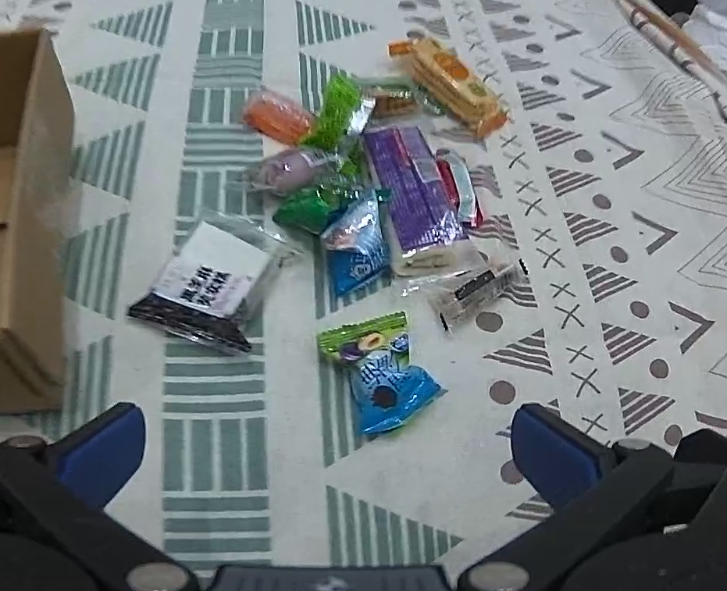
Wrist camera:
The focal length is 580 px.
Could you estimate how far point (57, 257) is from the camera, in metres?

The camera is 0.266 metres from point (57, 257).

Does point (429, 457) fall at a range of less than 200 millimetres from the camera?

no

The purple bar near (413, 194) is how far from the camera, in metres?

0.347 metres.

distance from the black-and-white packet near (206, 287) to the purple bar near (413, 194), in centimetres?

13.6 centimetres or so.

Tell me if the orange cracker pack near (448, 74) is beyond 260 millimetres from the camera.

yes

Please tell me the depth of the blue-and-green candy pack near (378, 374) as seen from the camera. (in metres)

It's about 0.288 metres away.

